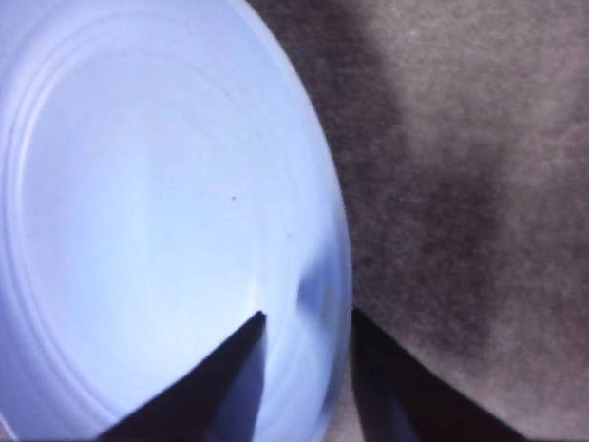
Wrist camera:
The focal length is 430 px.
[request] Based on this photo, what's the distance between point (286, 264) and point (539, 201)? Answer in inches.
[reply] My estimate is 2.7 inches.
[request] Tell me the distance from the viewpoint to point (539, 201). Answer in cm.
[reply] Maybe 10.1 centimetres.
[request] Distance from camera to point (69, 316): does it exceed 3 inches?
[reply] yes
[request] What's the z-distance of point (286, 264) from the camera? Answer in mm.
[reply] It's 129 millimetres away.
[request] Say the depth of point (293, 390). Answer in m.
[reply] Roughly 0.131 metres.
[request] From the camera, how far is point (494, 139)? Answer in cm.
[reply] 10.4 centimetres, roughly.
